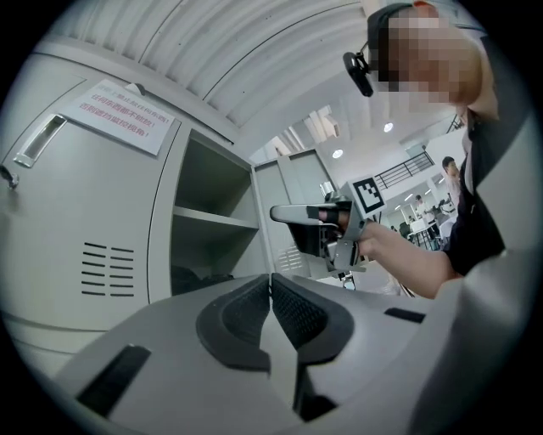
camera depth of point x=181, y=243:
40.4 cm.
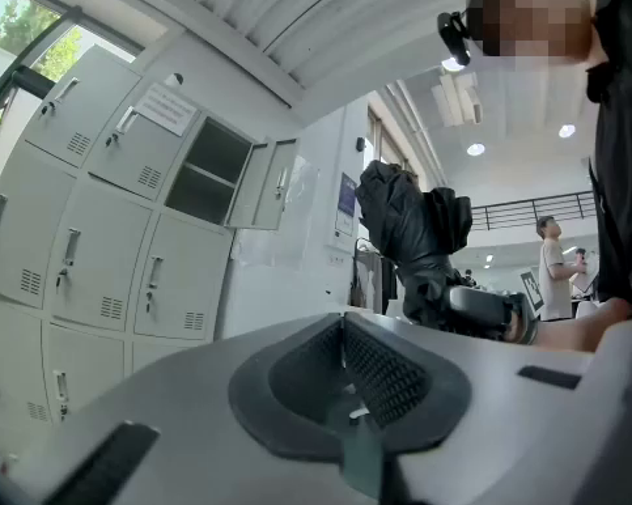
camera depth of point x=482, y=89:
256.1 cm.
